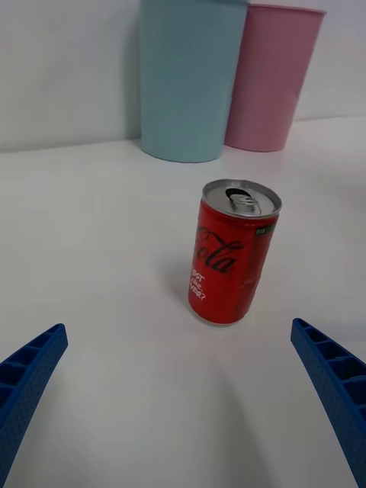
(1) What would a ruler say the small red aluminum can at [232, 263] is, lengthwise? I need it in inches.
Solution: That's around 4 inches.
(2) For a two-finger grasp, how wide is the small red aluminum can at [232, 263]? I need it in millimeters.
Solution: 49 millimeters
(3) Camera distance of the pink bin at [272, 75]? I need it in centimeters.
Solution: I'd estimate 50 centimeters.
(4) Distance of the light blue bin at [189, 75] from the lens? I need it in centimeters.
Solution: Depth: 43 centimeters.
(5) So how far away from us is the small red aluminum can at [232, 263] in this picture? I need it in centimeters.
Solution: It's about 20 centimeters away.
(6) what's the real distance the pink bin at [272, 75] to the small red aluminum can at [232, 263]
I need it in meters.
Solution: Best guess: 0.44 meters.
